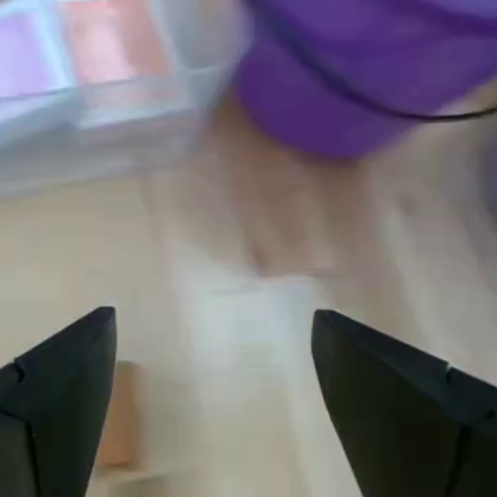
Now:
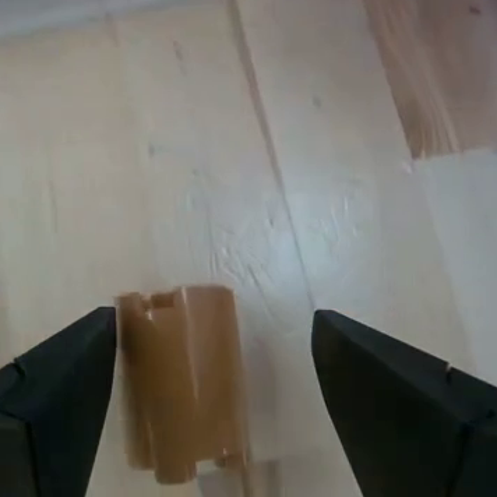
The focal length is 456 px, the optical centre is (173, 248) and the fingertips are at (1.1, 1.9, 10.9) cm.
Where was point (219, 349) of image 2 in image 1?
[127, 401]
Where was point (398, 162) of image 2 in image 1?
[248, 280]
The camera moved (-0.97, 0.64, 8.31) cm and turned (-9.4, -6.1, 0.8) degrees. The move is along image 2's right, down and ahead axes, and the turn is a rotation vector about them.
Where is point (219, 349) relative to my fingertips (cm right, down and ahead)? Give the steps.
In image 1: (127, 401)
Lens distortion: small
With the camera's turn undone = (127, 401) rotated by (9.4, 6.1, -0.8) degrees = (178, 321)
Parallax in x = 178 - 219 = -41 px
Pixels from centre = 178 - 173 = 5 px
Depth = (focal length * move right - pixels from centre * move ahead) / parallax = (456 * (-0.97) - 5 * 8.31) / (-41) = (-442.32 - 41.55) / (-41) = -483.87 / (-41) = 11.8 cm
Right of the camera = (x - centre x) * depth / focal length = (219 - 173) * 11.8 / 456 = 1.2 cm
Down from the camera = (y - centre y) * depth / focal length = (349 - 248) * 11.8 / 456 = 2.6 cm
Offset = (right, down, depth) - fingertips = (1.2, 2.6, 11.8) - (1.1, 1.9, 10.9) = (0.1, 0.7, 0.9) cm
If I closed now, would that point be between the fingertips? maybe
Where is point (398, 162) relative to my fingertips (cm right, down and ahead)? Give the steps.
In image 1: (248, 280)
Lens distortion: small
With the camera's turn undone = (248, 280) rotated by (9.4, 6.1, -0.8) degrees = (299, 203)
Parallax in x = 299 - 398 = -99 px
Pixels from centre = 299 - 173 = 126 px
Depth = (focal length * move right - pixels from centre * move ahead) / parallax = (456 * (-0.97) - 126 * 8.31) / (-99) = (-442.32 - 1047.06) / (-99) = -1489.38 / (-99) = 15.0 cm
Right of the camera = (x - centre x) * depth / focal length = (398 - 173) * 15.0 / 456 = 7.4 cm
Down from the camera = (y - centre y) * depth / focal length = (162 - 248) * 15.0 / 456 = -2.8 cm
Offset = (right, down, depth) - fingertips = (7.4, -2.8, 15.0) - (1.1, 1.9, 10.9) = (6.3, -4.7, 4.1) cm
If I closed now, would that point be between the fingertips? no
